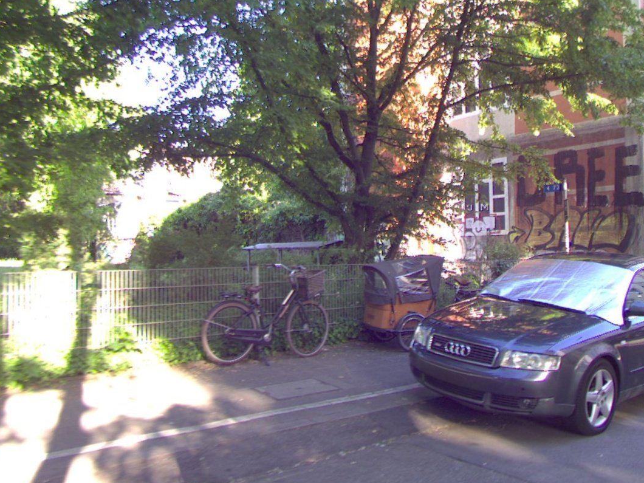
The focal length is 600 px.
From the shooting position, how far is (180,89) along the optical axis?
10.4 metres

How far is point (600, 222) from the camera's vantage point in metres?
14.6

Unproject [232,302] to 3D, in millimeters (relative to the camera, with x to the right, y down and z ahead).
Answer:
(-1057, 692, 7168)

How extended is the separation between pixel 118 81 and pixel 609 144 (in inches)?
460

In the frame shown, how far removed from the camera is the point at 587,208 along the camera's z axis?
15.0m

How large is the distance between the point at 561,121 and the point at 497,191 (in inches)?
162

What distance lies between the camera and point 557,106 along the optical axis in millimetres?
13265

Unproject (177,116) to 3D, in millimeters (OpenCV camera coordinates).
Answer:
(-2333, -1942, 9618)

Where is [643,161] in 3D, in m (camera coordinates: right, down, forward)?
(7.30, -1.74, 13.75)

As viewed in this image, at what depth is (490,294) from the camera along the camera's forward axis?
6375 millimetres

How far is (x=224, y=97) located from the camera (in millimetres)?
10678

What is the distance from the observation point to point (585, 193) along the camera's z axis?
50.0 ft

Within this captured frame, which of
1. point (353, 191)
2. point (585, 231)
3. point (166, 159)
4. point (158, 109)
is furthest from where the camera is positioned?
point (585, 231)

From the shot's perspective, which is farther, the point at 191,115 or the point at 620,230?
the point at 620,230

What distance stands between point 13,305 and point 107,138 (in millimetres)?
4075

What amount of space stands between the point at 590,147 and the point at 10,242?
12859 mm

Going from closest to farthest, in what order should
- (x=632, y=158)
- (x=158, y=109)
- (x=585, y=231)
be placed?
(x=158, y=109)
(x=632, y=158)
(x=585, y=231)

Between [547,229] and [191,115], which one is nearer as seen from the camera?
[191,115]

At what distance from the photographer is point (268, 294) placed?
796 cm

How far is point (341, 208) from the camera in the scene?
11.7 meters

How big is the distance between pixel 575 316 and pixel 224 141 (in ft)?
31.3

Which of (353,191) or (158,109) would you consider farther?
(353,191)

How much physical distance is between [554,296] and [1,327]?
20.3 feet
